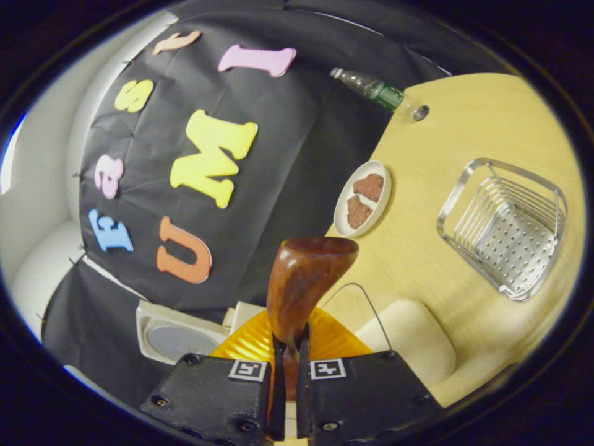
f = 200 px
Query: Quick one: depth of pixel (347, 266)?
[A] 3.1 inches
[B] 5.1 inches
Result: A
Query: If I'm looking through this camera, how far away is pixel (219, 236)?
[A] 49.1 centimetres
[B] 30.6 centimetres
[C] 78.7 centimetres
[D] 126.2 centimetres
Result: C
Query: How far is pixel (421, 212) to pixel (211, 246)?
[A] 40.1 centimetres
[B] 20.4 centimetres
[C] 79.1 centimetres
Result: C
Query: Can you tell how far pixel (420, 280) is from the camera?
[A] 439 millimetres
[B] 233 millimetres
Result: B
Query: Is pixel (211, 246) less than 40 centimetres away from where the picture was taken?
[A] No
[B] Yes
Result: A
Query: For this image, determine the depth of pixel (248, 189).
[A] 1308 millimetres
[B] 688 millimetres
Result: B
